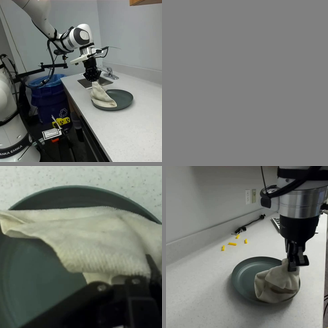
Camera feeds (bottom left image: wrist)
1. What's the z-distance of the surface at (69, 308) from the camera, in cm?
approximately 10.6cm
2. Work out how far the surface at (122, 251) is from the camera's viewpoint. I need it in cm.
approximately 16.0cm
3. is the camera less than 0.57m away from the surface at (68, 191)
yes
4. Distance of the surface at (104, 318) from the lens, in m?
approximately 0.123m
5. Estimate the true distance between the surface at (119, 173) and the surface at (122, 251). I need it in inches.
approximately 5.7in
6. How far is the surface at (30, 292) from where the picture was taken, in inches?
approximately 12.9in
